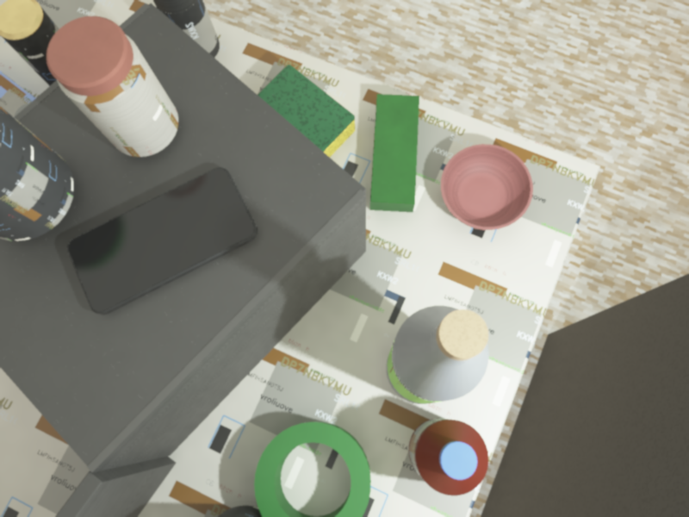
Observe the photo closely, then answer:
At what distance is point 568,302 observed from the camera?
160.8 centimetres

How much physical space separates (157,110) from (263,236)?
13.3cm

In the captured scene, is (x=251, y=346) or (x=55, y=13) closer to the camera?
(x=251, y=346)

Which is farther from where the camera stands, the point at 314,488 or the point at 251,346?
the point at 314,488

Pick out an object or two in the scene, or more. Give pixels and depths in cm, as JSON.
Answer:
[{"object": "phone", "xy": [161, 240], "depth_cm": 49.5}, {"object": "block", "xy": [394, 153], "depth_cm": 68.7}, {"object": "bottle", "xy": [438, 355], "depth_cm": 39.7}]

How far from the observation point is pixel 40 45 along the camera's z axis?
2.123 feet

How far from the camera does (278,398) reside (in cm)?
65.2

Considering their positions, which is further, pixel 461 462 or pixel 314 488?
pixel 314 488

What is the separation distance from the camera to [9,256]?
50.5cm

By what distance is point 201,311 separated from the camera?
487 mm

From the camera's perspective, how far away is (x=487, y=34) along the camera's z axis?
182.5cm

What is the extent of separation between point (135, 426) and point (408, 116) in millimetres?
448

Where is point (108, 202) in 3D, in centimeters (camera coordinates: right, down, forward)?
(-20.5, -4.8, 51.5)

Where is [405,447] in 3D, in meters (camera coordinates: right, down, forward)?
(0.065, 0.202, 0.634)

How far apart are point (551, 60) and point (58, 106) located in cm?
160.4

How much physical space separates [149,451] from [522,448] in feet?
3.419

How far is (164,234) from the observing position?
49.7cm

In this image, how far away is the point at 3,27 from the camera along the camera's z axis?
0.628 m
